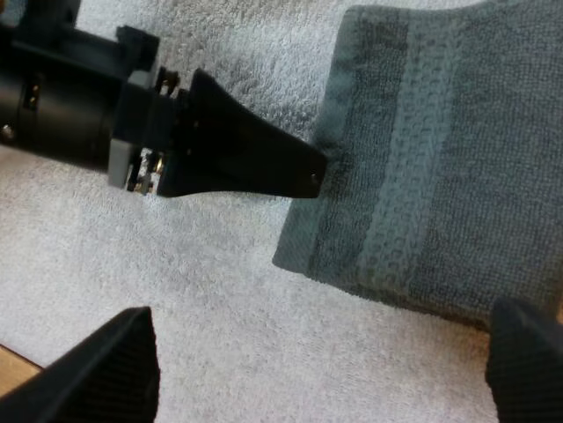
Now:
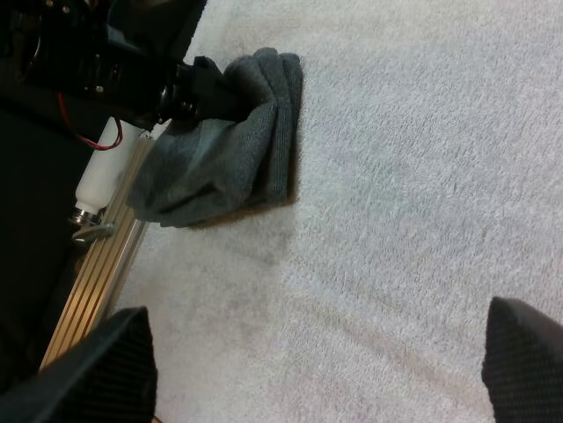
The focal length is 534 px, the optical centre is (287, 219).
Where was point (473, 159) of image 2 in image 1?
out of view
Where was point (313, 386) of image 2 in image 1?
[112, 249]
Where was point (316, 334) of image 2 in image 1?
[110, 195]
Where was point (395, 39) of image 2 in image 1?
out of view
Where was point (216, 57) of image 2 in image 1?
out of view
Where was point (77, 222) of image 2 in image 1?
out of view
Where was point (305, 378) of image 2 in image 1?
[103, 243]
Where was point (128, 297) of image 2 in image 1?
out of view
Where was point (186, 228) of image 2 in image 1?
out of view
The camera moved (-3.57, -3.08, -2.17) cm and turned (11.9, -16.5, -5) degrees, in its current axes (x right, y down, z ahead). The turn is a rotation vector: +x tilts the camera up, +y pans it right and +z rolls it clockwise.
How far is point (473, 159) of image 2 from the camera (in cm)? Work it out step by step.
Match in image 1: out of view, so can't triangulate
Estimated depth ≈ 37.5 cm
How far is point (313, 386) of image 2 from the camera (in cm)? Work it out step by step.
Match in image 1: (112, 249)
Lens distortion: small
Corrected for the turn = (112, 249) rotated by (-11.9, 16.5, 5) degrees = (263, 351)
Parallax in x = 263 − 313 = -50 px
Pixels from centre = 263 − 287 = -24 px
Depth = (focal length × move right − pixels from centre × move ahead) ÷ parallax = (534 × (-3.57) − (-24) × (-2.17)) ÷ (-50) = (-1906.38 − 52.08) ÷ (-50) = -1958.46 ÷ (-50) = 39.2 cm
